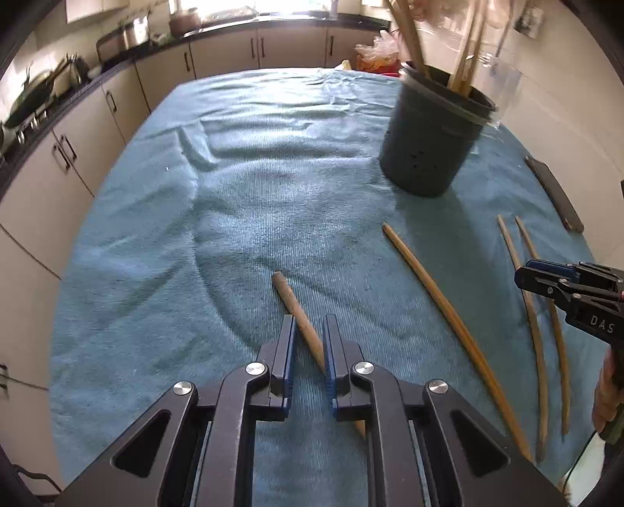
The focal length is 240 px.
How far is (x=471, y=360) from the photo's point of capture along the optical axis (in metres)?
0.123

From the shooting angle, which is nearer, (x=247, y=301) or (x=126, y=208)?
(x=247, y=301)

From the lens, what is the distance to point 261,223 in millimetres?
167

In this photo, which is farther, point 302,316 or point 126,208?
point 126,208

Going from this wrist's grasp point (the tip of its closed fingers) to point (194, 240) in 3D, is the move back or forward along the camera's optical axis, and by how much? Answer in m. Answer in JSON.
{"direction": "forward", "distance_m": 0.026}

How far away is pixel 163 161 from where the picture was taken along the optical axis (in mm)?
203

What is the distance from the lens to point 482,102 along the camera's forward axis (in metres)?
0.128

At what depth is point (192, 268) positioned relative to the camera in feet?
0.480

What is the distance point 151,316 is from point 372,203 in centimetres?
18.1

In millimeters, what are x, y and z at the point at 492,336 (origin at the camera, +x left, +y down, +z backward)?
(-132, 56, -131)

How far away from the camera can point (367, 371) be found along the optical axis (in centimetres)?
7.5

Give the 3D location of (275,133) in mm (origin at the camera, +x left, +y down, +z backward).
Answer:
(37, -133, -226)

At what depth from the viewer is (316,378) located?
11.9 centimetres

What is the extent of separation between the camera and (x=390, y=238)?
0.166 m

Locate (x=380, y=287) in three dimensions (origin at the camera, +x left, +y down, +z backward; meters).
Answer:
(-0.044, 0.018, -0.147)

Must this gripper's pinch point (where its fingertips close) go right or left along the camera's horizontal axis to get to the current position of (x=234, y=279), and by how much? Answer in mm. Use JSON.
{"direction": "left", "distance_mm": 47}

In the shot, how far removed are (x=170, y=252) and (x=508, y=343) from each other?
26.2 cm

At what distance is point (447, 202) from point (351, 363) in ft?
0.596

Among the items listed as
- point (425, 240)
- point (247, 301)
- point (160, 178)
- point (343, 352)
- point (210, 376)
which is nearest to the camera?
point (343, 352)

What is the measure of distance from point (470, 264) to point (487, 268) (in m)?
0.020

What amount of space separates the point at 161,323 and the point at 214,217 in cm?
8.6

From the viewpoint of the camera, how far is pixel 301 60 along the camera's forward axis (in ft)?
3.187

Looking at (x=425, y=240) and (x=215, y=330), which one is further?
(x=425, y=240)

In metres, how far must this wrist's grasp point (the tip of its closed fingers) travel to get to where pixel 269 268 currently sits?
0.043

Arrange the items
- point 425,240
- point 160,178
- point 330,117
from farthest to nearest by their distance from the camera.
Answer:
1. point 330,117
2. point 160,178
3. point 425,240

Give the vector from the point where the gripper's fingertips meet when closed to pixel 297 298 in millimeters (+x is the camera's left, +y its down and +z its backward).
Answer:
(7, -12, -10)

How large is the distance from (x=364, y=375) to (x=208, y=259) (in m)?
0.122
